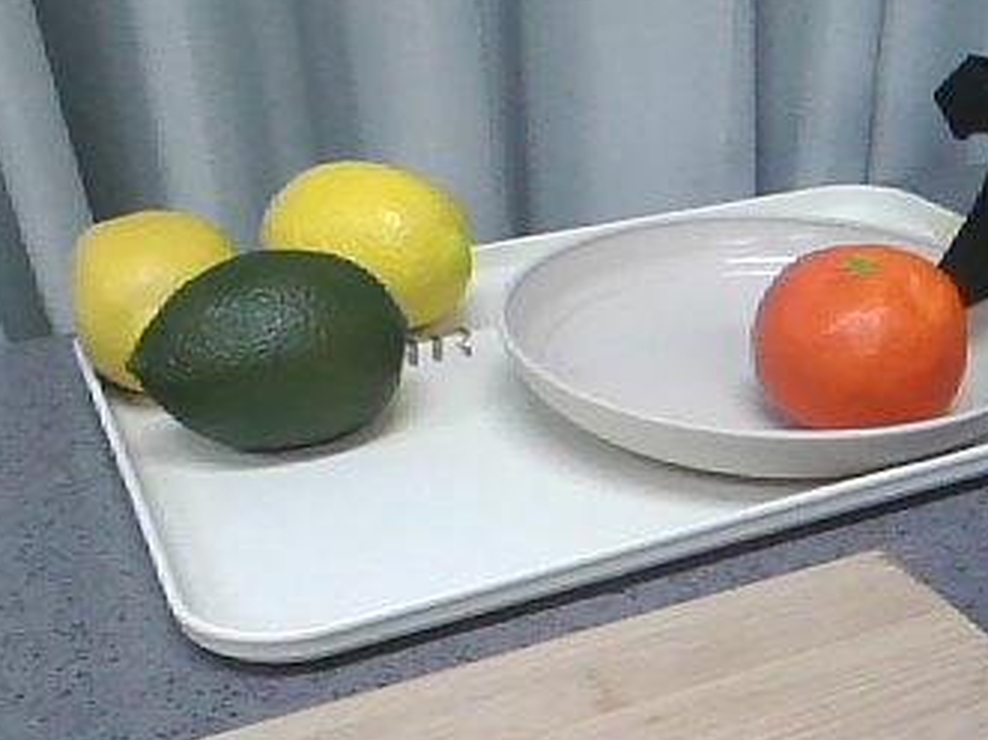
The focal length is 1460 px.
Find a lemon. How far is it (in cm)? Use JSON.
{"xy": [386, 237], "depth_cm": 54.2}
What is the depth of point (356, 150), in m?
0.66
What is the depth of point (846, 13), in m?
0.71
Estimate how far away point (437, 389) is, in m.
0.54
